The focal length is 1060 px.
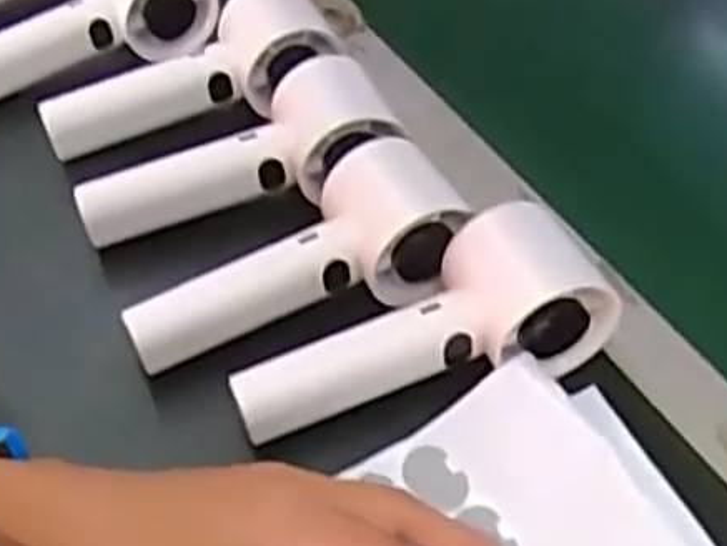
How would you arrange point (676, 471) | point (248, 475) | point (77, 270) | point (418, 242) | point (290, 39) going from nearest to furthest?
1. point (248, 475)
2. point (676, 471)
3. point (418, 242)
4. point (290, 39)
5. point (77, 270)

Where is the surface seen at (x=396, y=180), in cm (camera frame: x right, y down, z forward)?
(1.5, -4.2, 48.1)

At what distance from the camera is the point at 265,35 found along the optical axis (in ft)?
1.789

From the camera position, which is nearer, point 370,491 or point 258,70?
point 370,491

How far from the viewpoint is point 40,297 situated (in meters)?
0.687

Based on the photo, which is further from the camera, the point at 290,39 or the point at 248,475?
the point at 290,39

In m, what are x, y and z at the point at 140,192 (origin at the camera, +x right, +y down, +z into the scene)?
(-0.106, -0.039, 0.497)

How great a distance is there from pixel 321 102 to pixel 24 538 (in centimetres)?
26.2

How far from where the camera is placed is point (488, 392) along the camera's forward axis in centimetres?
43.5

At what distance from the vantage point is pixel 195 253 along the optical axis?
519 mm

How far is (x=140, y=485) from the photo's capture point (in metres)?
0.360

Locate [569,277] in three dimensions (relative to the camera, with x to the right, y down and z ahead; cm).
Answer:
(8.0, 0.2, 41.7)

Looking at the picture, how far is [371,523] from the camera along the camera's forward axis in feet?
1.191

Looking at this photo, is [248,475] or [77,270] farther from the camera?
[77,270]

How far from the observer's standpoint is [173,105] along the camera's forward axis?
556 millimetres

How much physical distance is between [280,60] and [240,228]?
9.4 cm

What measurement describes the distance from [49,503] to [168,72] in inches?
10.72

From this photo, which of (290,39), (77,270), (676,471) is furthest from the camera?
(77,270)

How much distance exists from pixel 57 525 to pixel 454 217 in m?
0.210

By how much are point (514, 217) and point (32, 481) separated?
22.1cm

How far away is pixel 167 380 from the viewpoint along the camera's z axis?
45.2 centimetres

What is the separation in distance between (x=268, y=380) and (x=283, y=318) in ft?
0.156

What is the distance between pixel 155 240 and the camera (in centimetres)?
51.2
